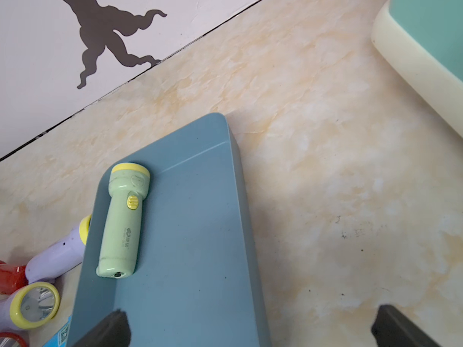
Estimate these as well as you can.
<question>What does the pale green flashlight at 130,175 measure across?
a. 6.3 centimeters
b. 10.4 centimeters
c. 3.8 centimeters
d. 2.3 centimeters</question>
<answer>c</answer>
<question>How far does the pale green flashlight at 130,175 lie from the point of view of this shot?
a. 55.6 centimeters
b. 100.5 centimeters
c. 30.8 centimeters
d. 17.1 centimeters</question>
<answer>c</answer>
